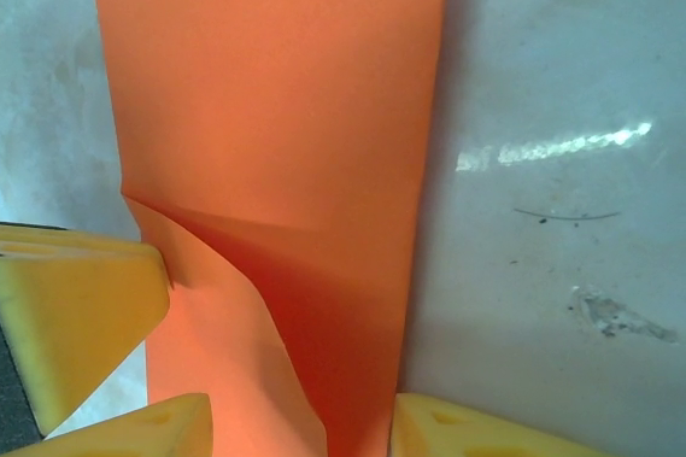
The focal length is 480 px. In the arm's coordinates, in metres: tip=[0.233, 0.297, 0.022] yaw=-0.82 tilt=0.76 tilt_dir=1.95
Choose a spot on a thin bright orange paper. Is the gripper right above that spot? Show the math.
Thin bright orange paper: pixel (271, 65)
Spot straight below the gripper: (341, 391)
Error right in the picture ≈ -0.016 m
Error up in the picture ≈ 0.068 m
Picture right, in the arm's axes = (cos(yaw), sin(yaw)) = (cos(-0.82), sin(-0.82)) = (0.682, -0.731)
Picture up, in the arm's axes = (-sin(yaw), cos(yaw)) = (0.731, 0.682)
Move = error right · picture right + error up · picture up = -0.016 · (0.682, -0.731) + 0.068 · (0.731, 0.682) = (0.039, 0.058) m
New position = tip + move = (0.233, 0.297) + (0.039, 0.058) = (0.272, 0.355) m
Length of the move = √(0.039² + 0.058²) = 0.070 m
Lined up (within 0.02 m)? 0.070 ≥ 0.02, so no
